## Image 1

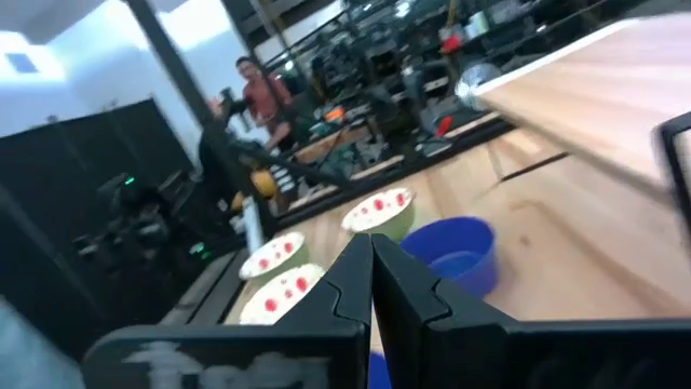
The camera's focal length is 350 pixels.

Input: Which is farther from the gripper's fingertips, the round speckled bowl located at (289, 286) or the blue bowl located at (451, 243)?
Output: The round speckled bowl
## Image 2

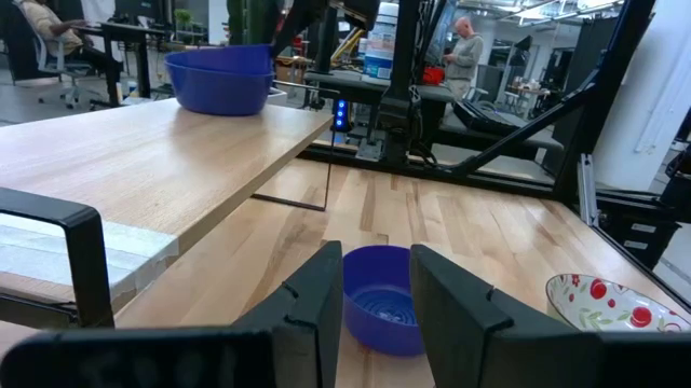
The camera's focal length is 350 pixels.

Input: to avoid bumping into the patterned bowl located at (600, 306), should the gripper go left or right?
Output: Left
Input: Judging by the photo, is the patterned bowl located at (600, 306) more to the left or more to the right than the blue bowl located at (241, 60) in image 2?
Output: Right
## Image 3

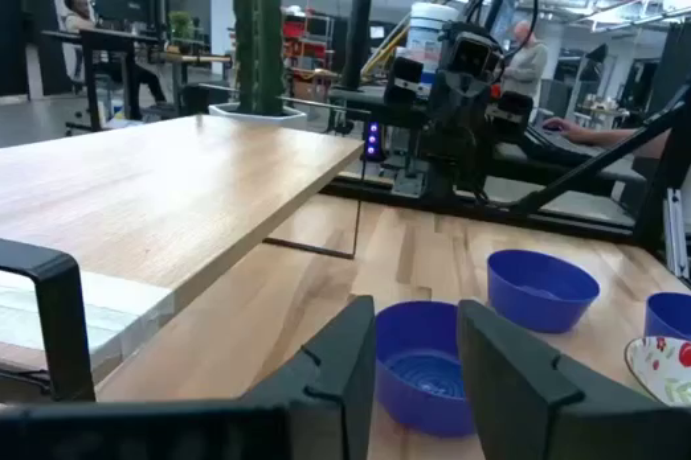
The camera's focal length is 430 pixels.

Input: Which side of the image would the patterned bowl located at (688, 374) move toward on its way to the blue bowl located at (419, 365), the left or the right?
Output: Left
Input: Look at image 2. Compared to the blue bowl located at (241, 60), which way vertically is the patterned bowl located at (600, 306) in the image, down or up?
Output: Down
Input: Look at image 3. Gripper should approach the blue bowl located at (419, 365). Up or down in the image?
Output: Down
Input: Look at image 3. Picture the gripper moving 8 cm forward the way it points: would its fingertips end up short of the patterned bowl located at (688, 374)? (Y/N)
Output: Y
